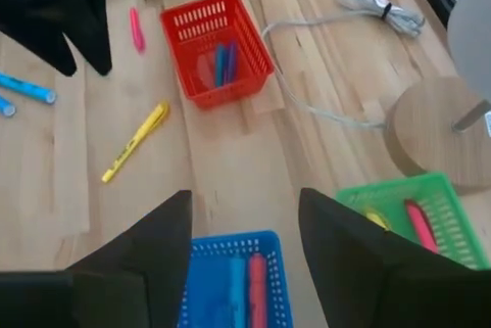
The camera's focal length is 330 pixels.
Forward distance along the gripper's axis, fingertips to the yellow marker at (156, 116)?
The fingertips would draw level with the yellow marker at (156, 116) after a forward move of 33.9 cm.
How far away from the fingertips is the blue basket at (204, 313)?
The gap between the jaw tips and the blue basket at (204, 313) is about 28.8 cm.
With respect to the gripper, is the yellow marker at (156, 116) located on the left or on the right?
The lateral correction needed for the yellow marker at (156, 116) is to the left.
What's the distance from the claw tips to the red marker at (256, 261)?
Right now, the red marker at (256, 261) is 26.4 cm from the gripper tips.
